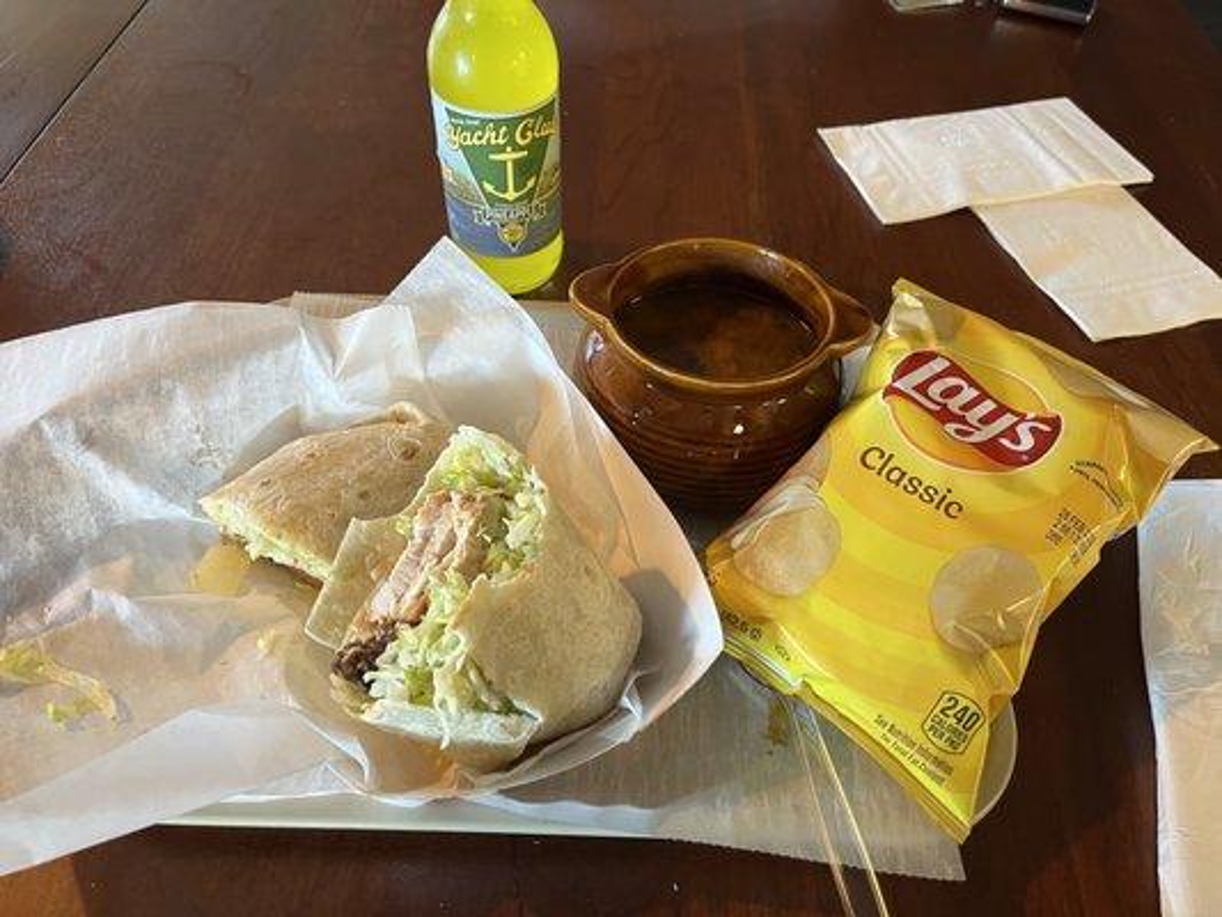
**Question:** Which is closer to where the photo was taken from, the white folded napkin at (x=977, y=159) or the pita bread wrap at (x=478, y=610)?
(A) the white folded napkin
(B) the pita bread wrap
**Answer:** B

**Question:** The yellow chip bag foil is how far from the camera?
(A) 315 millimeters
(B) 611 millimeters
**Answer:** B

**Question:** how far away is the brown ceramic soup crock from the camera in this shot
(A) 141 millimeters
(B) 1355 millimeters
(C) 299 millimeters
(D) 637 millimeters
**Answer:** D

**Question:** Which sits further from the lens, the shredded lettuce at (x=505, y=558) or the point at (x=535, y=69)?
(A) the point at (x=535, y=69)
(B) the shredded lettuce at (x=505, y=558)
**Answer:** A

**Question:** Report the depth value at the brown soup.
(A) 344 millimeters
(B) 673 millimeters
(C) 176 millimeters
**Answer:** B

**Question:** What distance is there between the white folded napkin at (x=977, y=159) and the brown ceramic soup crock at (x=698, y=406)?
(A) 373 millimeters
(B) 175 millimeters
**Answer:** A

